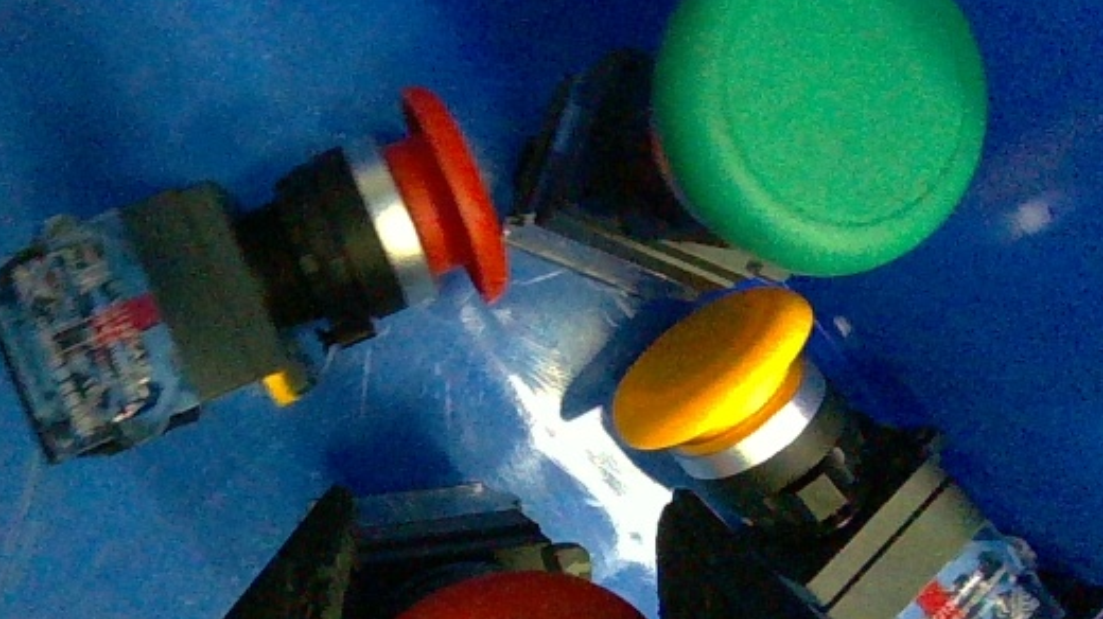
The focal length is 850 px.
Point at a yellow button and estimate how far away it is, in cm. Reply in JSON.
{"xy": [718, 367], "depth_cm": 13.3}
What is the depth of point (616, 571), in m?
0.164
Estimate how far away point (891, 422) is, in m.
0.157
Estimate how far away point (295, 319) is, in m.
0.131
